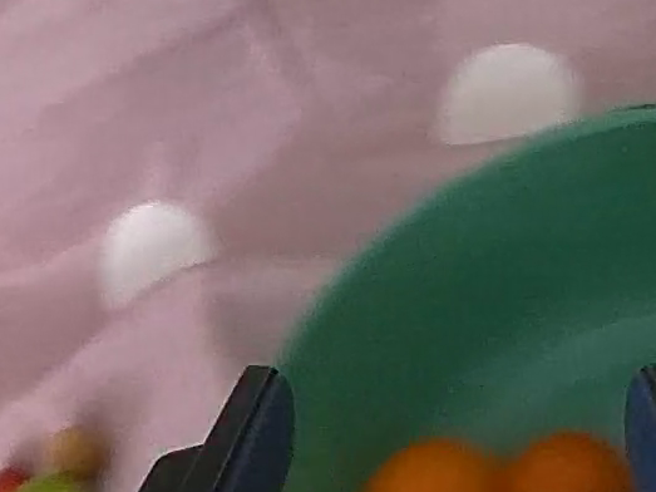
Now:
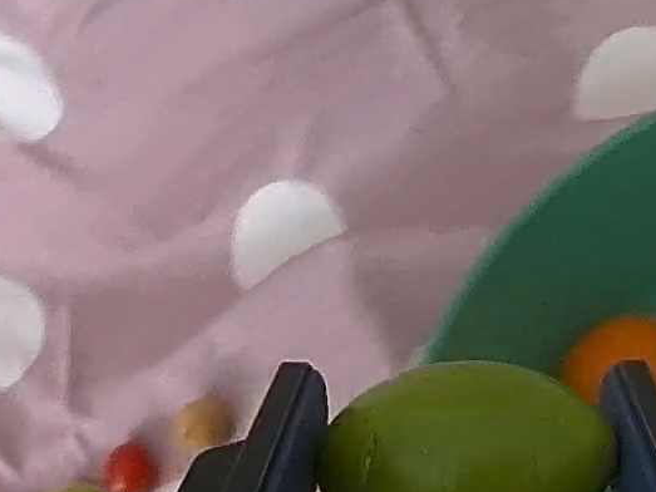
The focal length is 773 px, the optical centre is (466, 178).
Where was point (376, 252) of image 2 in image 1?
[238, 280]
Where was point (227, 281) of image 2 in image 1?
[96, 306]
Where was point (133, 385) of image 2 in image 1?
[9, 412]
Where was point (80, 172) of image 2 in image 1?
out of view
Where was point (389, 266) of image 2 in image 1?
[249, 295]
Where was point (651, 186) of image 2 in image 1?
[488, 235]
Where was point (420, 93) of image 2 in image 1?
[285, 113]
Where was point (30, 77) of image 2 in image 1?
out of view
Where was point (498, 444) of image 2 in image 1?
moved
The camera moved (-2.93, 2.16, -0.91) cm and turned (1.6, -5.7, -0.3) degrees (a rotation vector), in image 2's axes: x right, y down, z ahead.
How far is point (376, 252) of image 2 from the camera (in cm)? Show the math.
In image 1: (238, 280)
Lens distortion: too large to triangulate
Estimated depth ≈ 33.8 cm
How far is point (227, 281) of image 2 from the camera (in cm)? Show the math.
In image 1: (96, 306)
Lens distortion: too large to triangulate
Estimated depth ≈ 41.3 cm
